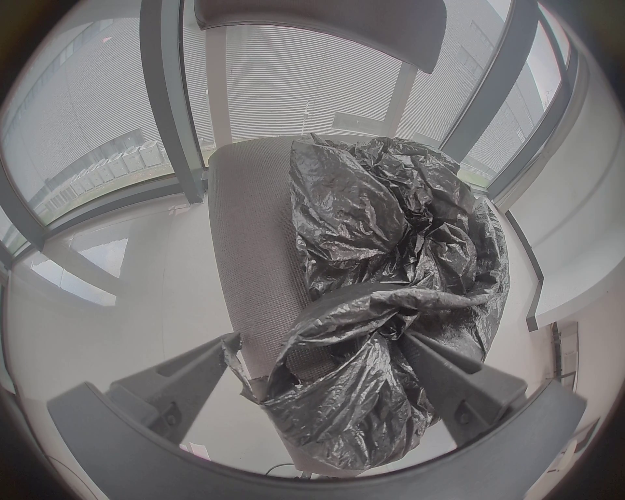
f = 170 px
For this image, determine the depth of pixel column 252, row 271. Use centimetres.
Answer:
12.1 centimetres
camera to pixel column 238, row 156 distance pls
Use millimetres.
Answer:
181 millimetres
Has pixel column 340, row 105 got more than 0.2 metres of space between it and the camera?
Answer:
yep
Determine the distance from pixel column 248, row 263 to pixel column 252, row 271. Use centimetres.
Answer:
0.7 centimetres
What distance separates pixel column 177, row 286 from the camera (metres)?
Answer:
0.484 metres
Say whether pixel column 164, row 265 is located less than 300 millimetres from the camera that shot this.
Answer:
nope
